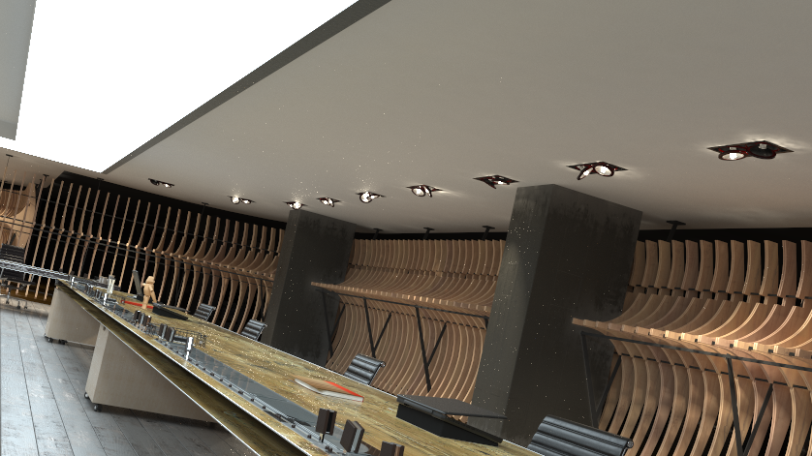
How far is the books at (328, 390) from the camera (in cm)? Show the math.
Opposite edges: (294, 380), (363, 397)
True size ~ 30.6 cm
Size in the image = sqrt((363 - 294)**2 + (397 - 380)**2) = 71 px
Focal length ~ 860 px
Distance = focal length * true size / size in the image = 860 * 30.6 / 71 = 370.6 cm
